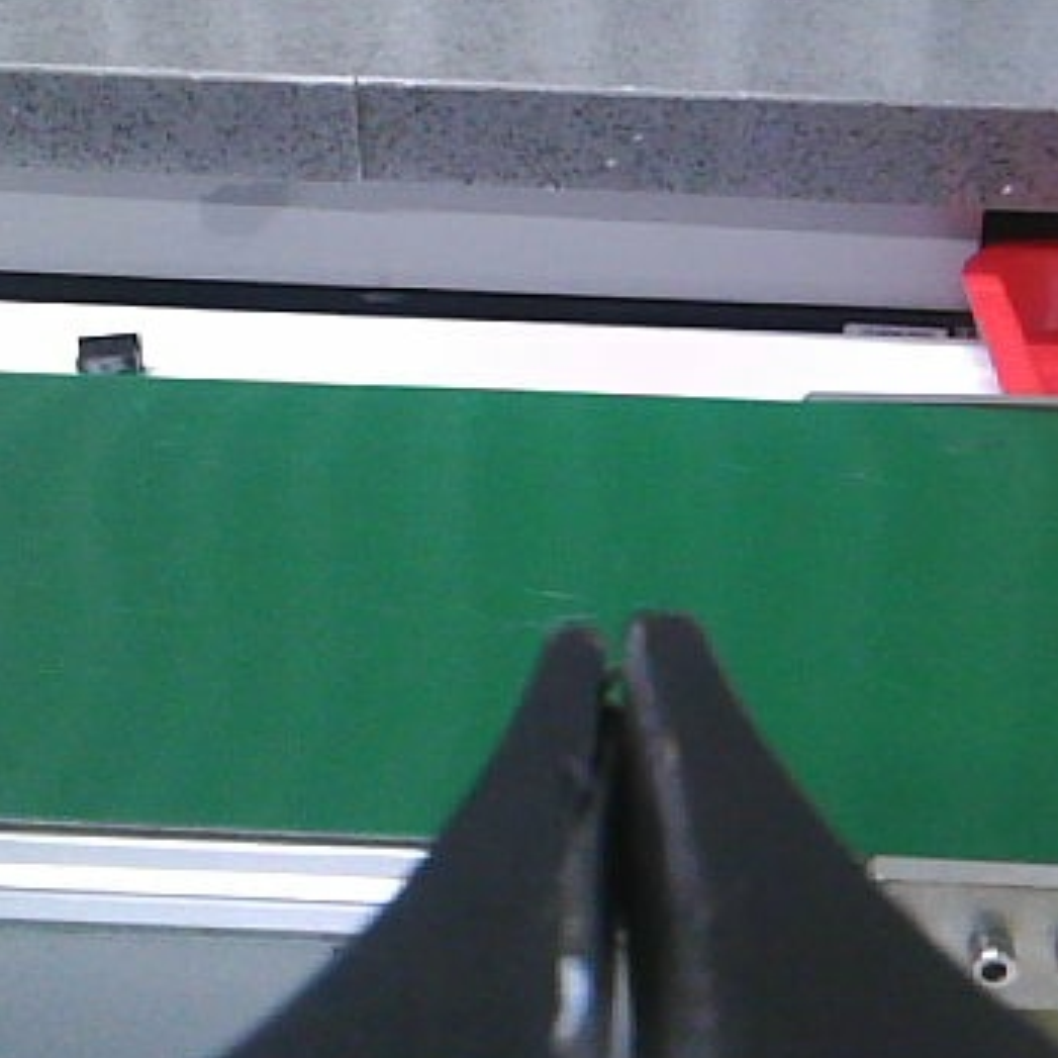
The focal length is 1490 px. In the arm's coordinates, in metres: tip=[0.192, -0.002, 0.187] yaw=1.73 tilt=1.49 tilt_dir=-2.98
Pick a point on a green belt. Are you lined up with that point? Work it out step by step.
Green belt: at (380, 550)
Going straight down, the gripper lands: below the picture
Error right in the picture ~ -0.056 m
Error up in the picture ~ 0.178 m
Picture right, in the arm's axes = (cos(yaw), sin(yaw)) = (cos(1.73), sin(1.73)) = (-0.159, 0.987)
Picture up, in the arm's axes = (-sin(yaw), cos(yaw)) = (-0.987, -0.159)
Move = error right * picture right + error up * picture up = -0.056 * (-0.159, 0.987) + 0.178 * (-0.987, -0.159) = (-0.167, -0.084) m
New position = tip + move = (0.192, -0.002) + (-0.167, -0.084) = (0.025, -0.086) m
Length of the move = sqrt((-0.167)**2 + (-0.084)**2) = 0.187 m
Lined up (within 0.02 m)? 0.187 >= 0.02, so no
